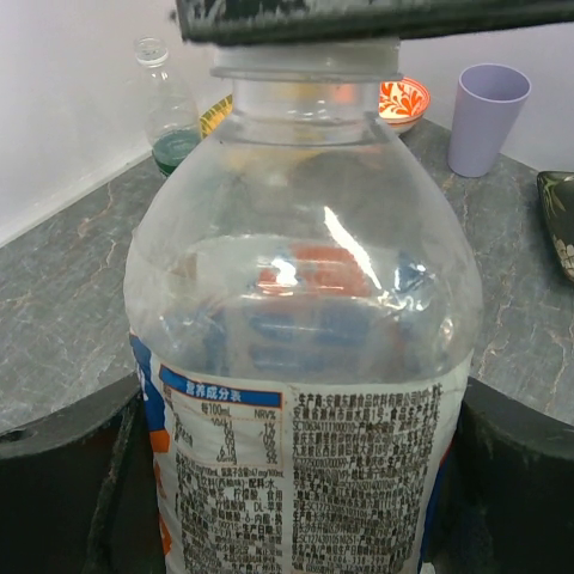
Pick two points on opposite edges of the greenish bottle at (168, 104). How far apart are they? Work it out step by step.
Physical size ≈ 4.9 cm
Edges: (149, 108), (194, 101)
Size in pixels = √((194 − 149)² + (108 − 101)²) = 46 px
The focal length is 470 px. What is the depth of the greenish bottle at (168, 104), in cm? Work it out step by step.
Distance from the camera = focal length × physical size / size in pixels = 470 × 4.9 / 46 = 50.1 cm
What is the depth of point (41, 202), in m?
0.640
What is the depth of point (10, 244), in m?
0.605
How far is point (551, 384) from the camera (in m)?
0.475
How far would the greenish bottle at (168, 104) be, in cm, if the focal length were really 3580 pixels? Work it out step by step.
Distance from the camera = focal length × physical size / size in pixels = 3580 × 4.9 / 46 = 381.3 cm
